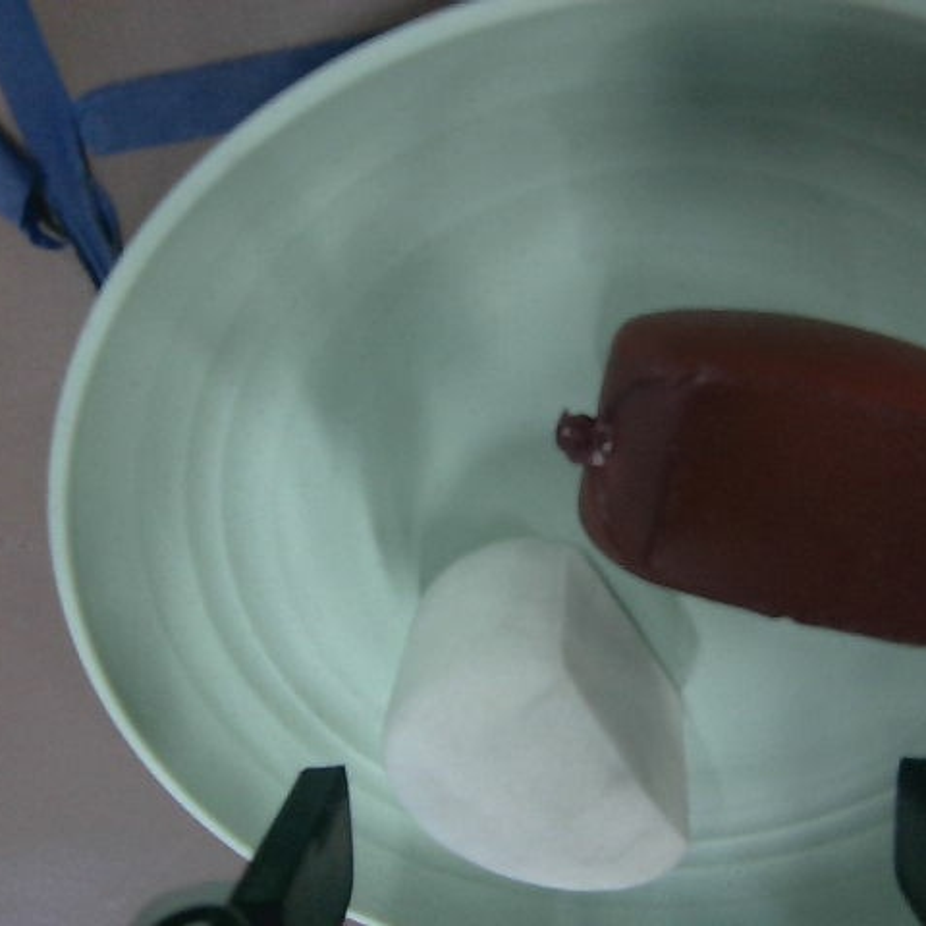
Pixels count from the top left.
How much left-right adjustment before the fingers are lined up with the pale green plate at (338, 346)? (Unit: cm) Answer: For the pale green plate: 4.6 cm left.
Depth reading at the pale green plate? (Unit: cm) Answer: Approximately 14.4 cm.
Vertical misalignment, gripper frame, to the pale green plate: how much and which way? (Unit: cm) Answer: It's 7.8 cm up.
